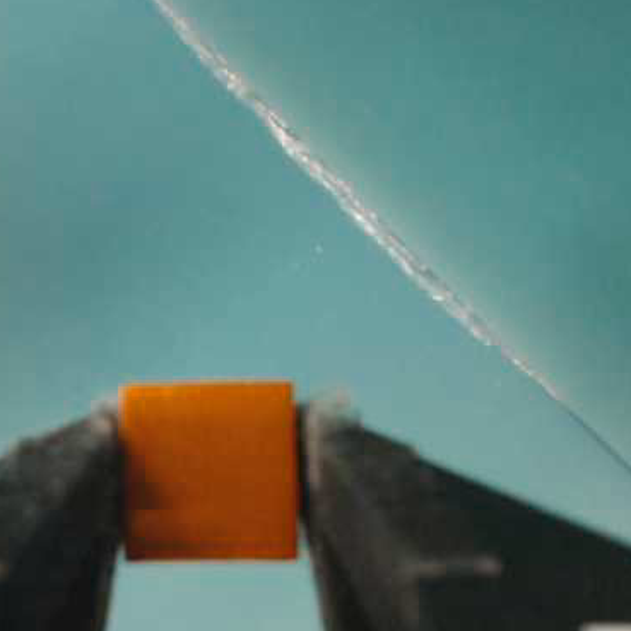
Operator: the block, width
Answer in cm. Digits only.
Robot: 2
